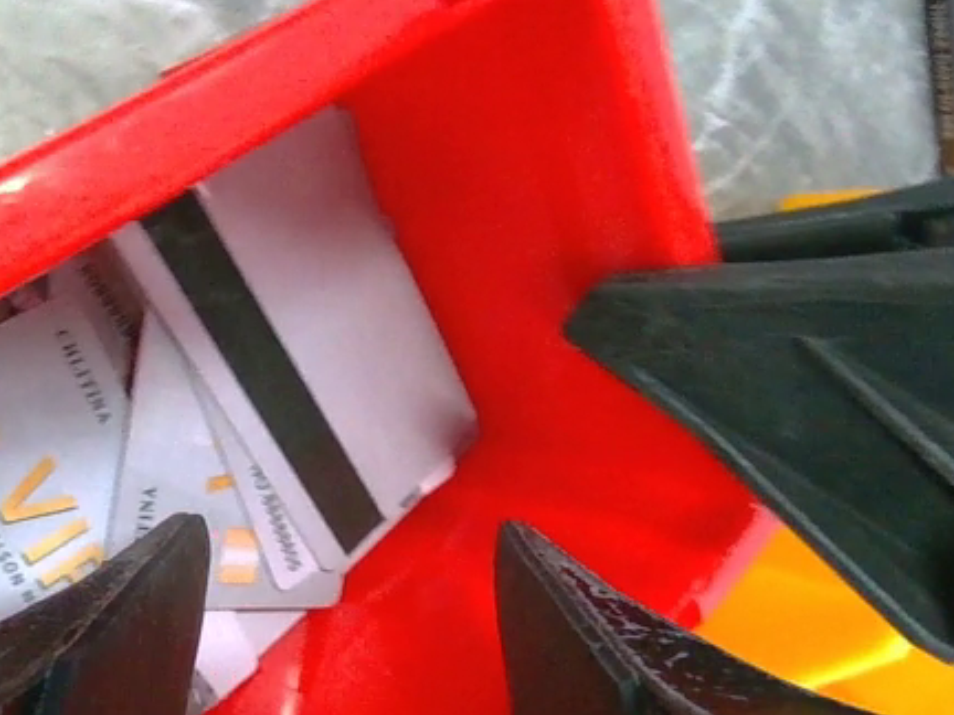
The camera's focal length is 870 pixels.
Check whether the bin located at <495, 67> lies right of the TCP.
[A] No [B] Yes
[B]
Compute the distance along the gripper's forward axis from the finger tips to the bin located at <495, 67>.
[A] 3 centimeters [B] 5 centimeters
[B]
